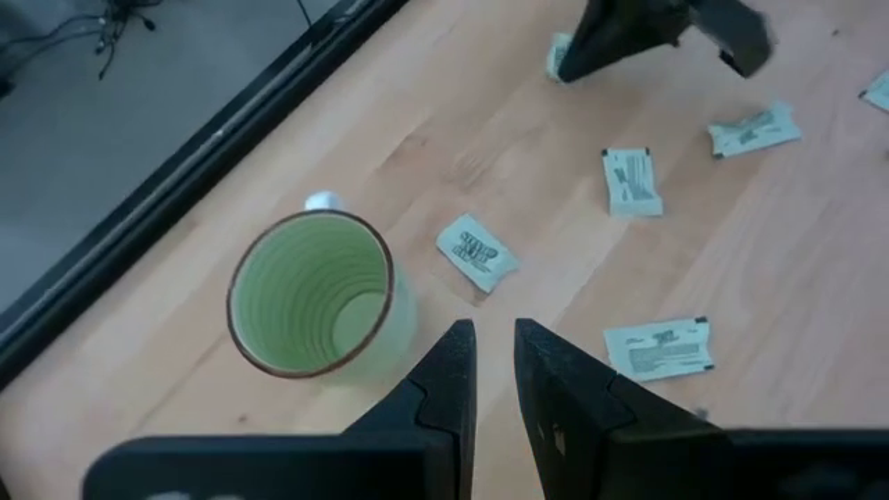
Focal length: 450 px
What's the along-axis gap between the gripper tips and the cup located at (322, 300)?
Around 17.0 cm
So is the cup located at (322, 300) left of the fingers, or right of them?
Left
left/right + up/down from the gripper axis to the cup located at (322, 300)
Left 9.3 cm / down 7.4 cm
